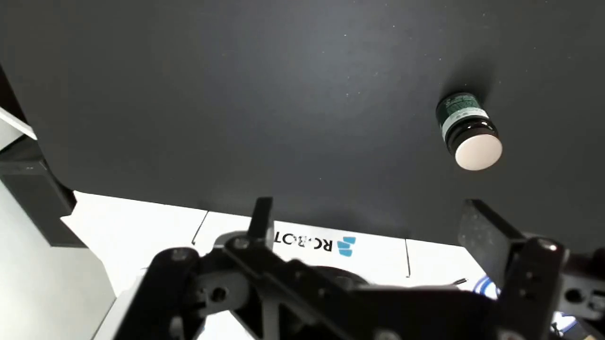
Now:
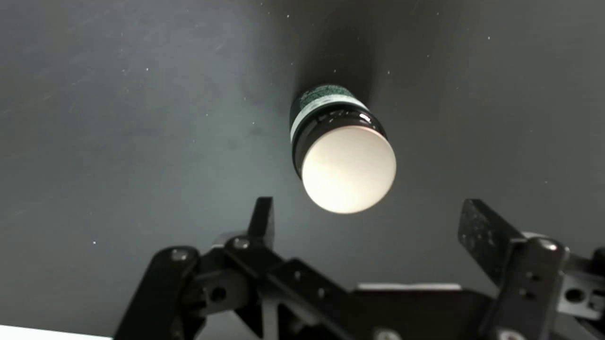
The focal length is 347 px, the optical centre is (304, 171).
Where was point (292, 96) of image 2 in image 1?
[439, 99]
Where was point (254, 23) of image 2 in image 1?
[421, 64]
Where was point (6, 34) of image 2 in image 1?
[293, 81]
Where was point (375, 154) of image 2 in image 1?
[492, 145]
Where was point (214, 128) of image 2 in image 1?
[392, 118]
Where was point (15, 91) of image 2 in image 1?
[293, 106]
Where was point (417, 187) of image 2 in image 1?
[514, 143]
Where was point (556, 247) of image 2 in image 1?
on the gripper
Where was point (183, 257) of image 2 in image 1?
on the gripper
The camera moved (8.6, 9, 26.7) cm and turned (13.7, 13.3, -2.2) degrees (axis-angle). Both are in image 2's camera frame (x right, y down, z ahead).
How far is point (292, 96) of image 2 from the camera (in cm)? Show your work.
In image 1: (439, 99)
Lens distortion: small
Corrected for the turn = (439, 99) rotated by (-13.7, -13.3, 2.2) degrees = (352, 188)
Disparity in y = 188 - 96 = 92 px
Pixels from centre = 188 - 171 = 17 px
Depth = (focal length × move down - pixels from centre × move ahead) / disparity = (347 × 9 - 17 × 26.7) / 92 = (3123 - 453.9) / 92 = 2669.1 / 92 = 29.0 cm
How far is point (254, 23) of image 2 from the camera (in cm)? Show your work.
In image 1: (421, 64)
Lens distortion: small
Corrected for the turn = (421, 64) rotated by (-13.7, -13.3, 2.2) degrees = (335, 156)
Disparity in y = 156 - 23 = 133 px
Pixels from centre = 156 - 171 = -15 px
Depth = (focal length × move down - pixels from centre × move ahead) / disparity = (347 × 9 - (-15) × 26.7) / 133 = (3123 - (-400.5)) / 133 = 3523.5 / 133 = 26.5 cm
